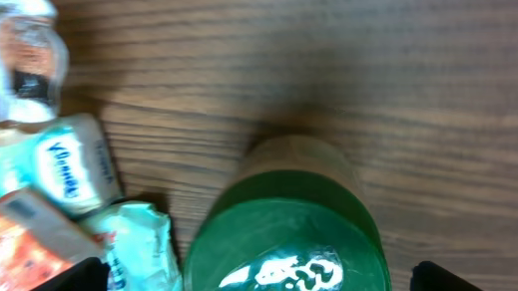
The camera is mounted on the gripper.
Robot self-check: advance 5.6 cm in gripper direction; still short of the teal wrapper at (127, 227)?
(a) Yes
(b) No
(a)
What's the left-right separation from the fingertips to the green-lidded jar at (286, 277) in cm?
right 0.6 cm
Sideways adjustment for the teal wrapper at (127, 227)?
(a) left 7.6 cm
(b) right 7.6 cm
(a)
